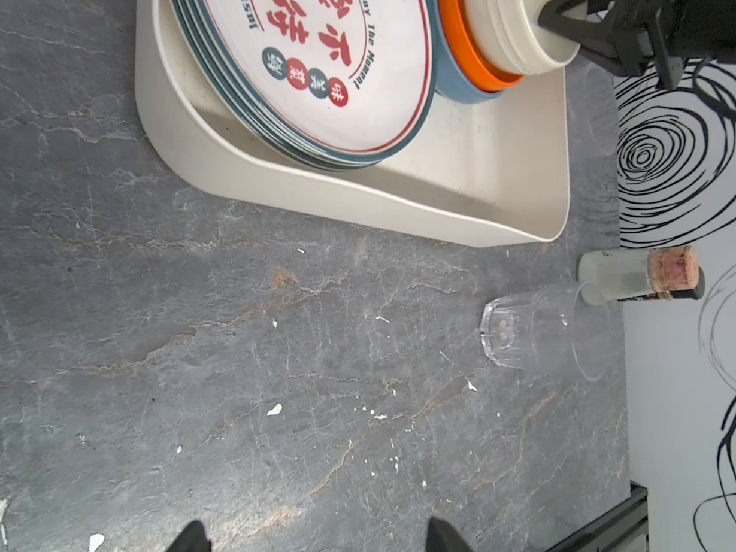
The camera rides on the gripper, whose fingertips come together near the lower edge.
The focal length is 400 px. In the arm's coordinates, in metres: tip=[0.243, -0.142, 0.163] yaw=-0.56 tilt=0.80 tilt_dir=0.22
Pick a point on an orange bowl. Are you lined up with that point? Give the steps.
Orange bowl: pixel (489, 79)
Going straight down, the gripper lands at: (146, 425)
Offset right in the picture ≈ 0.244 m
Offset up in the picture ≈ 0.240 m
Picture right, in the arm's axes = (cos(yaw), sin(yaw)) = (cos(-0.56), sin(-0.56)) = (0.847, -0.531)
Picture up, in the arm's axes = (-sin(yaw), cos(yaw)) = (0.531, 0.847)
Move = offset right × picture right + offset up × picture up = 0.244 × (0.847, -0.531) + 0.240 × (0.531, 0.847) = (0.334, 0.074) m
Goal = tip + move = (0.243, -0.142) + (0.334, 0.074) = (0.577, -0.068) m
Distance to move = √(0.334² + 0.074²) = 0.342 m
Lined up (within 0.02 m)? 0.342 ≥ 0.02, so no
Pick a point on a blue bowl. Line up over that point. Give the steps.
Blue bowl: pixel (453, 86)
Going straight down, the gripper lands at: (146, 425)
Offset right in the picture ≈ 0.230 m
Offset up in the picture ≈ 0.242 m
Picture right, in the arm's axes = (cos(yaw), sin(yaw)) = (cos(-0.56), sin(-0.56)) = (0.847, -0.531)
Picture up, in the arm's axes = (-sin(yaw), cos(yaw)) = (0.531, 0.847)
Move = offset right × picture right + offset up × picture up = 0.230 × (0.847, -0.531) + 0.242 × (0.531, 0.847) = (0.323, 0.083) m
Goal = tip + move = (0.243, -0.142) + (0.323, 0.083) = (0.566, -0.059) m
Distance to move = √(0.323² + 0.083²) = 0.333 m
Lined up before the move (within 0.02 m)? 0.333 ≥ 0.02, so no
